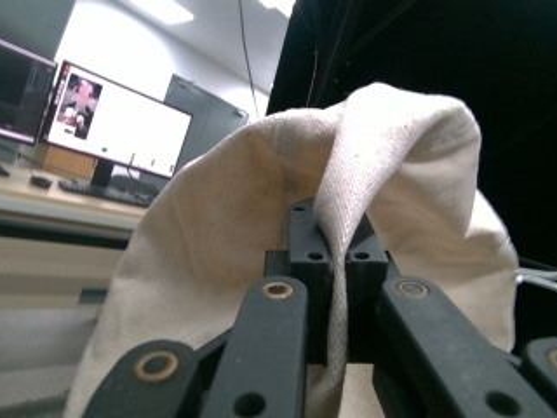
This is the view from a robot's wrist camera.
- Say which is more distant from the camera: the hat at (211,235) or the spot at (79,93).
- The spot at (79,93).
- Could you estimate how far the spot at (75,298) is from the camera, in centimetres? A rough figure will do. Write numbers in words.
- One hundred forty-five centimetres.
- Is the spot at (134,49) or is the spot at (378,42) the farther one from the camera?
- The spot at (134,49).
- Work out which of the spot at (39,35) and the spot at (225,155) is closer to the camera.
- The spot at (225,155).
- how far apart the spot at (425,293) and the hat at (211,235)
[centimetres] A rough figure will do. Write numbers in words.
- Nine centimetres.
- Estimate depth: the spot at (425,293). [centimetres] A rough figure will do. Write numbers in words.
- Seven centimetres.
